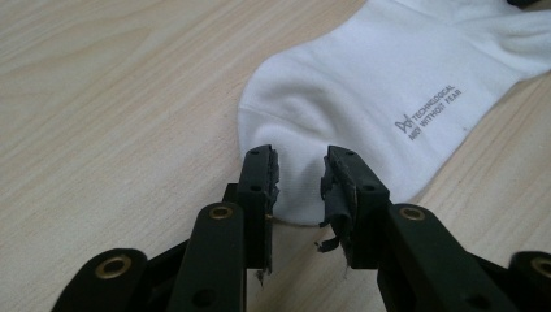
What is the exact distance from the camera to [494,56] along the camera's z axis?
0.461ft

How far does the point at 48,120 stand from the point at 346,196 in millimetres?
133

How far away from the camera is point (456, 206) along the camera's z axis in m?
0.114

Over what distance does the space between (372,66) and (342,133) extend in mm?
52

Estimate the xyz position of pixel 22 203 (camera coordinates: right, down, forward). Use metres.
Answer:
(-0.100, 0.019, 0.110)

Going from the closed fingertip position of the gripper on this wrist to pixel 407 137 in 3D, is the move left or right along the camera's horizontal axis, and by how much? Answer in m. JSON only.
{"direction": "right", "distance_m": 0.048}

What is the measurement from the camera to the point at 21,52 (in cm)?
14.0

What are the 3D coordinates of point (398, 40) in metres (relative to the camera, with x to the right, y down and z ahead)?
(0.062, -0.058, 0.142)

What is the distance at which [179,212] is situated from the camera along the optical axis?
0.362 ft

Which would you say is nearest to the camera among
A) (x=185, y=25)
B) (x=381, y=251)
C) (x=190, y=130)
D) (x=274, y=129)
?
(x=381, y=251)

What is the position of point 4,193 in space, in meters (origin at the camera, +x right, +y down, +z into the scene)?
(-0.108, 0.015, 0.112)

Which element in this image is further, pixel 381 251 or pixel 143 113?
pixel 143 113

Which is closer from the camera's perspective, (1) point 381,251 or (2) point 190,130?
(1) point 381,251

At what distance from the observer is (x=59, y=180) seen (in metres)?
0.114

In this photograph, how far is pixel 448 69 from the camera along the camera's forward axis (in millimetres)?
138

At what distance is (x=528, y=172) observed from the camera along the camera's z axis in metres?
0.121

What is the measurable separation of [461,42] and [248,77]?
11.0cm

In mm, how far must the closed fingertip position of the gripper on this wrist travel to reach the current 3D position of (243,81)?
55

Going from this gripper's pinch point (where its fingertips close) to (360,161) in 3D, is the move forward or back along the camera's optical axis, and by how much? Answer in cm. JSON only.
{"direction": "back", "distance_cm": 2.8}

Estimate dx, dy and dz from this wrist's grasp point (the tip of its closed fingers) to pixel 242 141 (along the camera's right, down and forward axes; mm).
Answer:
(-23, -14, 4)

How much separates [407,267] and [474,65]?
0.129m

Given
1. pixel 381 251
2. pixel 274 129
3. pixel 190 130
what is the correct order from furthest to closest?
pixel 190 130
pixel 274 129
pixel 381 251

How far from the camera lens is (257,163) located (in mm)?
85

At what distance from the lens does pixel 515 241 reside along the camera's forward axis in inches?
4.28

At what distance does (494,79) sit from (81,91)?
0.654 ft

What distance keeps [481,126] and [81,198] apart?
176 mm

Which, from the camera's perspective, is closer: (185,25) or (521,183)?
(521,183)
